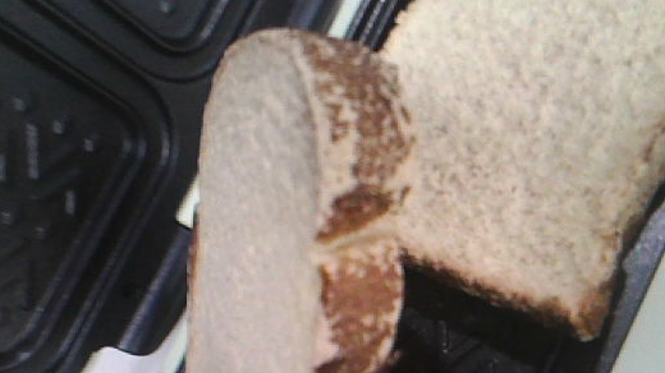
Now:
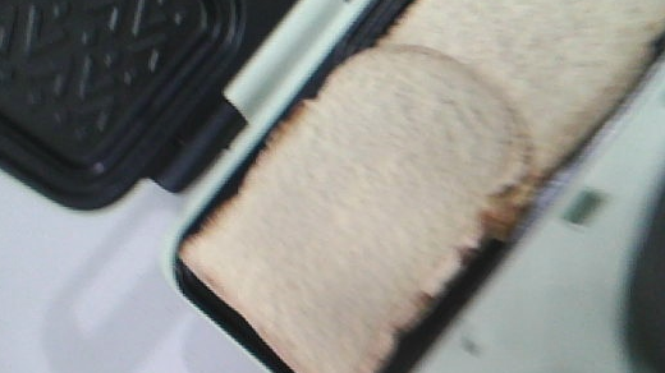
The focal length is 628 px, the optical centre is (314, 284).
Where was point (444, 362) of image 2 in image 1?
out of view
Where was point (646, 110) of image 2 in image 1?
out of view
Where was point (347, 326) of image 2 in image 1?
out of view
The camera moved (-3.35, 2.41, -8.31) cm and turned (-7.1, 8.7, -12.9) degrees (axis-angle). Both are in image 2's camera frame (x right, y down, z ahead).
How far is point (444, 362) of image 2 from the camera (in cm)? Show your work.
Match in image 1: out of view, so can't triangulate
Depth ≈ 25.6 cm
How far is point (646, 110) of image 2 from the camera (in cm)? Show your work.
Match in image 1: out of view, so can't triangulate
Depth ≈ 25.7 cm
